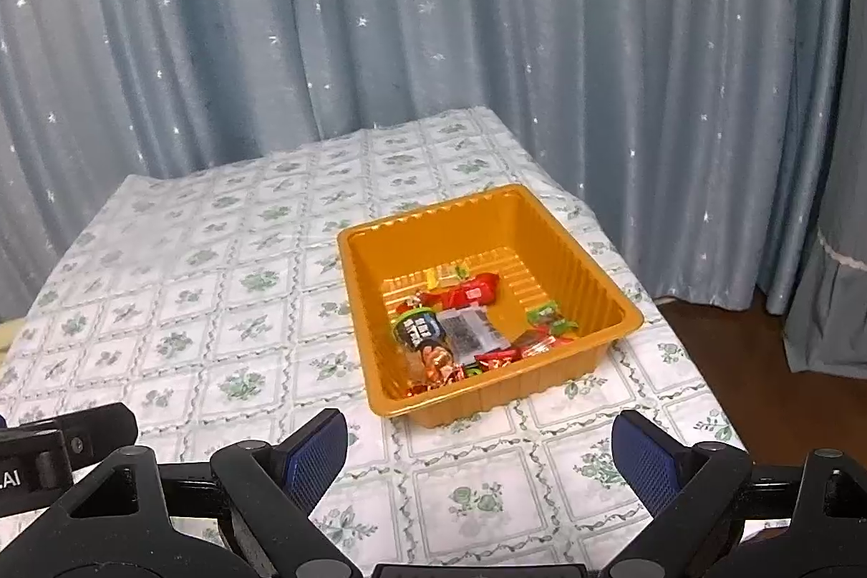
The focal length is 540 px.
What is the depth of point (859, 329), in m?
1.205
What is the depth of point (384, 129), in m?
0.987
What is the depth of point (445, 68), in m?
0.988
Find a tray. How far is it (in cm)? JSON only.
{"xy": [502, 232], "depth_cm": 61.6}
